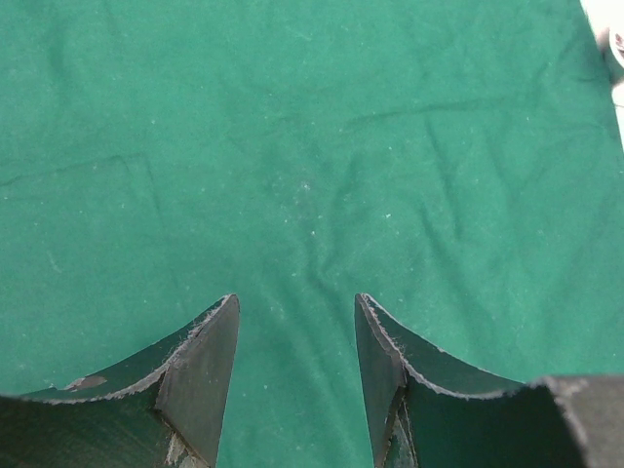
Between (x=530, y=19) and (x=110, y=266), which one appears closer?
(x=110, y=266)

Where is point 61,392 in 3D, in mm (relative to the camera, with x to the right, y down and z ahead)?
(-44, 27, 64)

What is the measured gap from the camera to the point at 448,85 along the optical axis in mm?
297

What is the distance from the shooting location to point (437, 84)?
0.294 meters

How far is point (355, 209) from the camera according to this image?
0.259 m

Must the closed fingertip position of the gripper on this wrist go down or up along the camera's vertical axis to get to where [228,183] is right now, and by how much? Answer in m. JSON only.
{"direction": "up", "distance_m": 0.058}

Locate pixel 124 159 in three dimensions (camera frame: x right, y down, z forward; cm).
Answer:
(-11.3, -4.5, 22.1)

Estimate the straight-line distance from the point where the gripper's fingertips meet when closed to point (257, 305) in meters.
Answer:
0.090

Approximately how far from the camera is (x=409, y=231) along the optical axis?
27.0cm

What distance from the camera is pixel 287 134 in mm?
252

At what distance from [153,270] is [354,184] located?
13.9 centimetres

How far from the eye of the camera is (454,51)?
0.995ft

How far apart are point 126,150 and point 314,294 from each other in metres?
0.143

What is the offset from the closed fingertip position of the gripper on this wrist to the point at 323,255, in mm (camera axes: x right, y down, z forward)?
(11, -12, 100)

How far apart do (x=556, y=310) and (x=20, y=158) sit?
0.378 metres

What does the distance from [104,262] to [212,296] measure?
0.062m

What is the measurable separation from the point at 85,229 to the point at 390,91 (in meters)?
0.222

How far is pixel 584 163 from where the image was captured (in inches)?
12.98

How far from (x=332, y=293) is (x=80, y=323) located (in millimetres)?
145

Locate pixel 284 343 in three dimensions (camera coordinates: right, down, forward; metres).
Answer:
(-0.021, 0.066, 0.234)

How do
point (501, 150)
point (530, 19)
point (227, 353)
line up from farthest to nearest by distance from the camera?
point (530, 19) → point (501, 150) → point (227, 353)

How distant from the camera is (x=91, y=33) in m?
0.224

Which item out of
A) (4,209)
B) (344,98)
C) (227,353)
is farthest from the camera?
(344,98)

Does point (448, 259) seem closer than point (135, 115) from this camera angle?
No

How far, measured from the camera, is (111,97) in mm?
223

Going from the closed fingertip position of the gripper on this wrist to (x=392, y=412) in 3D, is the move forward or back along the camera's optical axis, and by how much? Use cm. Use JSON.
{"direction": "back", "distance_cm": 6.7}

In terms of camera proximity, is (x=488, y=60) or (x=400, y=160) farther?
(x=488, y=60)
